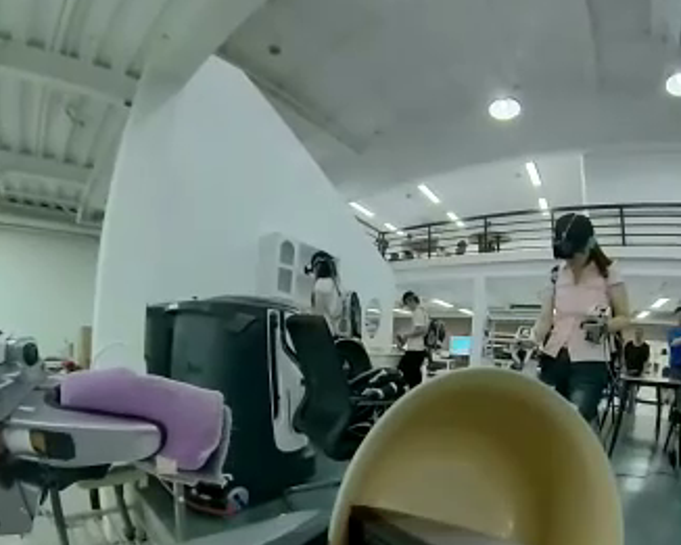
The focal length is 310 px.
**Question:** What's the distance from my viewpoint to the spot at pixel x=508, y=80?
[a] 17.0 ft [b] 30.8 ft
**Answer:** a

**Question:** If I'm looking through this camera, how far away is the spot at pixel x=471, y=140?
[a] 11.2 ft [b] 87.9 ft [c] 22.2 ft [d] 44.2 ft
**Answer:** c

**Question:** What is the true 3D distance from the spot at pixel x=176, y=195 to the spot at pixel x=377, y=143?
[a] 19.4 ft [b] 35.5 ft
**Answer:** a

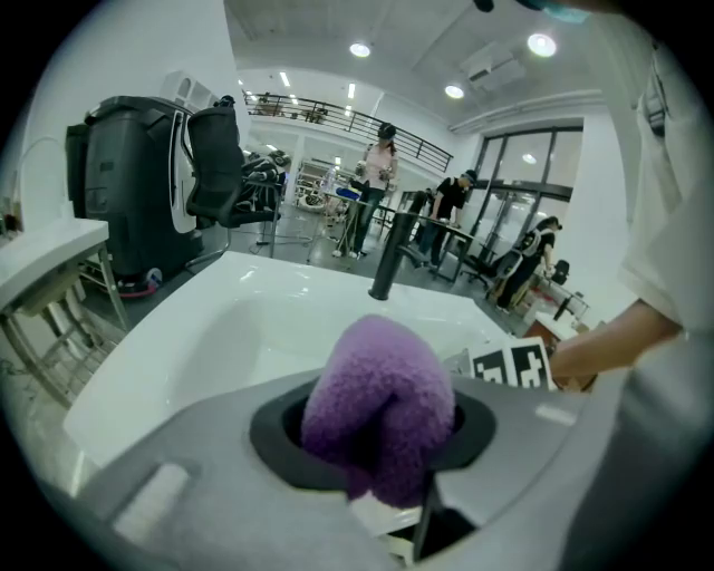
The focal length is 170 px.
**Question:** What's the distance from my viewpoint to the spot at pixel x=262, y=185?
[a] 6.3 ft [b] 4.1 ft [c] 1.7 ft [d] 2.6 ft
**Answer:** d

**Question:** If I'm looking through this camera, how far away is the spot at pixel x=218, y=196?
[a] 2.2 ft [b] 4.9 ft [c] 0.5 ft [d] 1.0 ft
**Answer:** a

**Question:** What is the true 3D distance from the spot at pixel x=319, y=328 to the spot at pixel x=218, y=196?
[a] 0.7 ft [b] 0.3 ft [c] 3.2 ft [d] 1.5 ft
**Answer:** c

